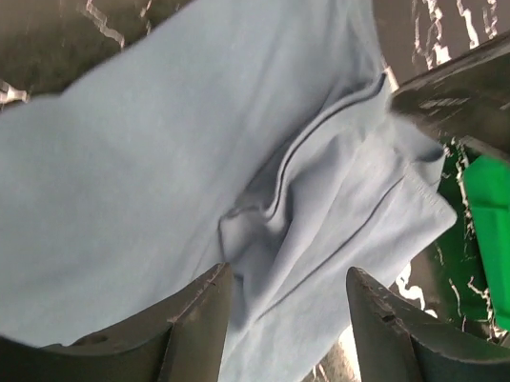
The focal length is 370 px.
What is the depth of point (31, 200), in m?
0.179
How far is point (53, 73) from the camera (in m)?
0.180
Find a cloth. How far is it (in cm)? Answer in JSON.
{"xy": [236, 138], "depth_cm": 23.4}
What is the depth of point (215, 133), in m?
0.226
